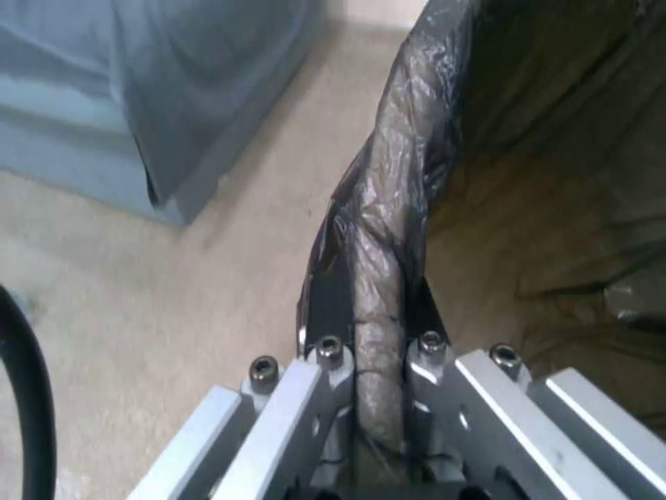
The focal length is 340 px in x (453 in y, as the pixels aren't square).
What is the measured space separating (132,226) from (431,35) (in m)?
0.719

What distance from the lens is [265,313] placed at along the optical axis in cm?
56.2

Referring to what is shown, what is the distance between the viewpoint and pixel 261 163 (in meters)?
0.779

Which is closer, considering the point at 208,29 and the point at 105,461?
the point at 105,461

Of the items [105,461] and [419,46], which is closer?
[419,46]

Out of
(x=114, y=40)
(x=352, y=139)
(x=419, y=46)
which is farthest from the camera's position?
(x=352, y=139)

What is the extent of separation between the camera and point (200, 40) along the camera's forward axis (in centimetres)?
54.6

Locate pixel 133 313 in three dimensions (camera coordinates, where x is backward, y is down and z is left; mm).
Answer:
(-570, 71, 332)

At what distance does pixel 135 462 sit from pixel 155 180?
11.48 inches

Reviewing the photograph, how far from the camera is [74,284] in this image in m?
0.609

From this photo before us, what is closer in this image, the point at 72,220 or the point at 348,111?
the point at 72,220

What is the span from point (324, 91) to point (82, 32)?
58.0 cm

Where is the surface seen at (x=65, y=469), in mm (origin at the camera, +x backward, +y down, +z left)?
(-453, 213, 355)

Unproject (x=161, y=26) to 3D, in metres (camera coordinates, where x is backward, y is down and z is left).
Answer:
(-0.485, -0.249, 0.244)

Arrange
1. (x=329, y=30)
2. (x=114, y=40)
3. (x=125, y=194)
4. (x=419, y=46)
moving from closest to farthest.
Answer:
(x=419, y=46) < (x=114, y=40) < (x=125, y=194) < (x=329, y=30)

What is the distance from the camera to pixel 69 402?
493 mm

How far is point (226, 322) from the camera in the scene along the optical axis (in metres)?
0.555

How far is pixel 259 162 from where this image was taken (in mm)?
784

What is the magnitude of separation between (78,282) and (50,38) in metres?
0.308

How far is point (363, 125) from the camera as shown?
2.740ft

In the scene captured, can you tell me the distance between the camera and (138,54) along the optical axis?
1.481ft

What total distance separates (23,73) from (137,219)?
25.1 cm

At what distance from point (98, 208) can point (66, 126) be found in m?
0.170
